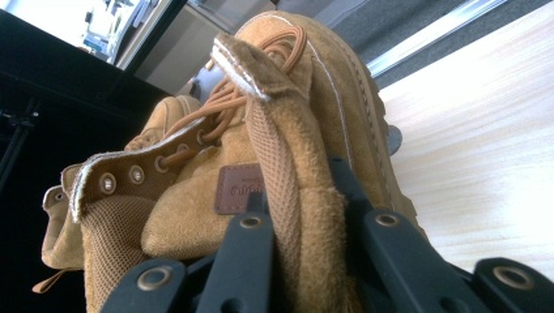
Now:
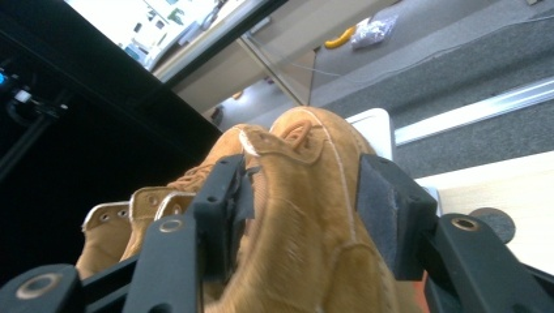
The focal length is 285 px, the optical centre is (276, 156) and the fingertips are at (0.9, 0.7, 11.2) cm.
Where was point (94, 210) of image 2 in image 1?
[48, 192]
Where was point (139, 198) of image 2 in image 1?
[67, 175]
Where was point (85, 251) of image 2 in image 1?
[50, 223]
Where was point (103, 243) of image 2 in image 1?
[62, 216]
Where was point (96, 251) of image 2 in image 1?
[57, 222]
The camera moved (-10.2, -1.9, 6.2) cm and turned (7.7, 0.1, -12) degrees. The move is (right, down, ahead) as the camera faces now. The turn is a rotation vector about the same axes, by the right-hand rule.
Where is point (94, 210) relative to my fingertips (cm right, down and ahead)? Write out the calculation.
Match in image 1: (48, 192)
Lens distortion: small
Without the rotation = (48, 192) rotated by (-7.7, -0.1, 12) degrees = (37, 182)
Shift in x = 37 - 94 = -57 px
Pixels from centre = 37 - 276 = -239 px
Depth = (focal length * move right - pixels from centre * move ahead) / shift = (285 * (-10.2) - (-239) * 6.2) / (-57) = (-2907 - (-1481.8)) / (-57) = -1425.2 / (-57) = 25.0 cm
Right of the camera: about -16.1 cm
Down from the camera: about 4.8 cm
From the fingertips = (right, down, depth) - fingertips = (-16.1, 4.8, 25.0) - (0.9, 0.7, 11.2) = (-17.0, 4.1, 13.8) cm
Between the fingers? no
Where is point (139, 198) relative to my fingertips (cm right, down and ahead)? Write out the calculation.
Match in image 1: (67, 175)
Lens distortion: small
Without the rotation = (67, 175) rotated by (-7.7, -0.1, 12) degrees = (61, 169)
Shift in x = 61 - 139 = -78 px
Pixels from centre = 61 - 276 = -215 px
Depth = (focal length * move right - pixels from centre * move ahead) / shift = (285 * (-10.2) - (-215) * 6.2) / (-78) = (-2907 - (-1333)) / (-78) = -1574 / (-78) = 20.2 cm
Right of the camera = (x - centre x) * depth / focal length = (139 - 276) * 20.2 / 285 = -9.7 cm
Down from the camera = (y - centre y) * depth / focal length = (198 - 156) * 20.2 / 285 = 3.0 cm
From the fingertips = (right, down, depth) - fingertips = (-9.7, 3.0, 20.2) - (0.9, 0.7, 11.2) = (-10.6, 2.3, 9.0) cm
Between the fingers? no
